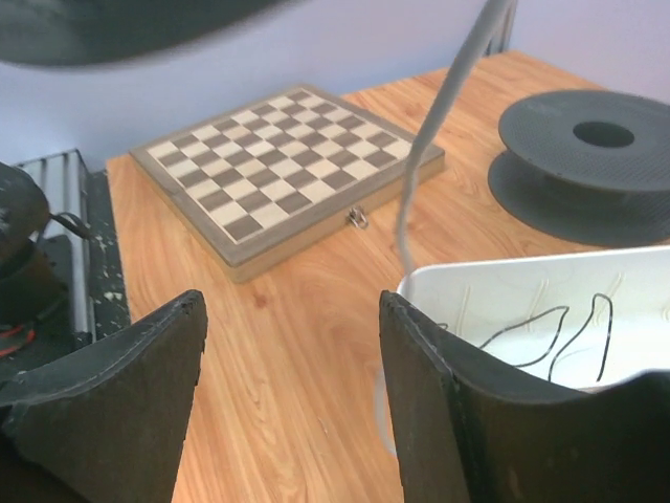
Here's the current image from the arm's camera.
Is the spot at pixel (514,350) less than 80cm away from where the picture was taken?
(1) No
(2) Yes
2

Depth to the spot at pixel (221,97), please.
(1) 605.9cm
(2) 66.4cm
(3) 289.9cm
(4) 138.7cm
2

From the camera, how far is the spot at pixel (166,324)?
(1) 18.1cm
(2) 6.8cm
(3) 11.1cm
3

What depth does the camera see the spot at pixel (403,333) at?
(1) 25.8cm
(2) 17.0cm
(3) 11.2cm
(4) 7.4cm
3

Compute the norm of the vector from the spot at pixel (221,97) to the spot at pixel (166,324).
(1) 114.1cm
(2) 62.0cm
2

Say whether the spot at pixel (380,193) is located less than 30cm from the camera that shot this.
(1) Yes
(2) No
2

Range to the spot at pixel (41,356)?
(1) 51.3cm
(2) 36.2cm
2

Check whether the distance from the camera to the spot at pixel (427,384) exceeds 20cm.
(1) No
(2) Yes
1

